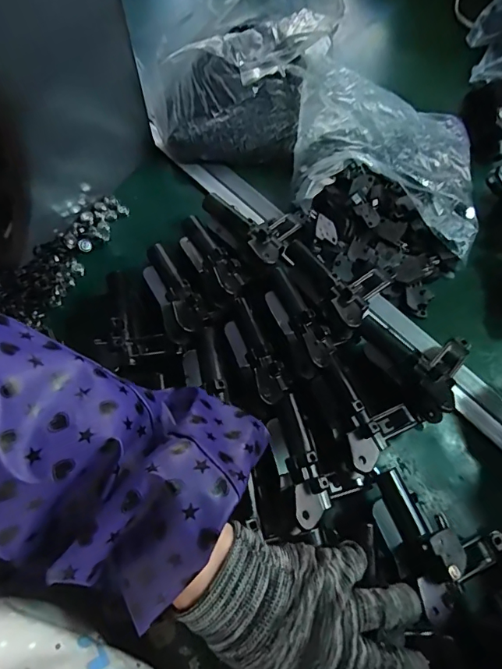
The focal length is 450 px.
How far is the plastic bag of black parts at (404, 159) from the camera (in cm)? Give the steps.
Edges: (310, 58), (420, 315)
Actual span ≈ 27.0 cm
Span in the image = √((420 - 310)² + (315 - 58)²) = 280 px
Distance = focal length · actual span / span in the image = 450 · 27.0 / 280 = 43.4 cm
